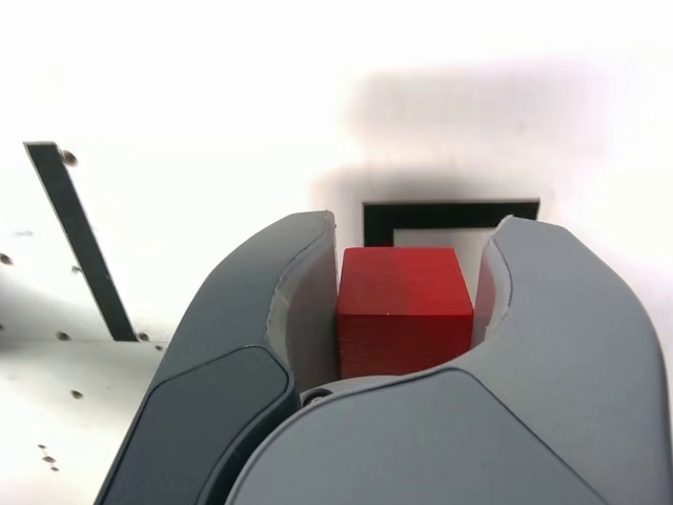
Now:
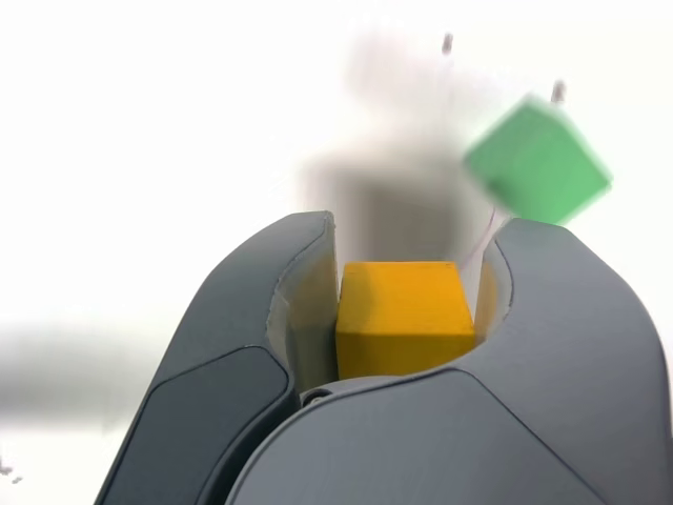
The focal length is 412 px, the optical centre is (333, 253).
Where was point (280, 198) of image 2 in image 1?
out of view
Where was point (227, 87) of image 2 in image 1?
out of view
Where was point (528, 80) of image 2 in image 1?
out of view
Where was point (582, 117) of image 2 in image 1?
out of view
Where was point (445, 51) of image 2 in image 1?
out of view
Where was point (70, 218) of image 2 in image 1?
out of view
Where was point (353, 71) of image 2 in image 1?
out of view
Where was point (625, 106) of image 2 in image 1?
out of view
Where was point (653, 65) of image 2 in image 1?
out of view
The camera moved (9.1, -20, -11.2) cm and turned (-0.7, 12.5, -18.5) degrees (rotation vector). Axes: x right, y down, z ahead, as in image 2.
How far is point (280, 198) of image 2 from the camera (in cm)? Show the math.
Match in image 1: out of view, so can't triangulate
Depth by eye ≈ 22.5 cm
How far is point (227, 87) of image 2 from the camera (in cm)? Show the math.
Match in image 1: out of view, so can't triangulate
Depth by eye ≈ 19.8 cm
